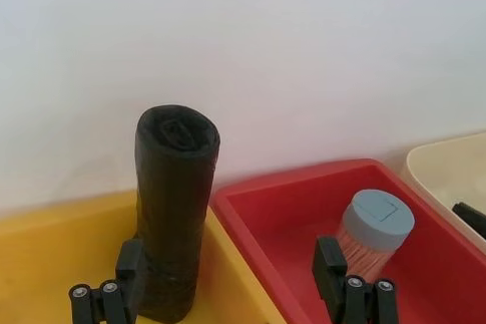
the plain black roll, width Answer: 0.04 meters
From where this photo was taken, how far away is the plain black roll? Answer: 0.23 meters
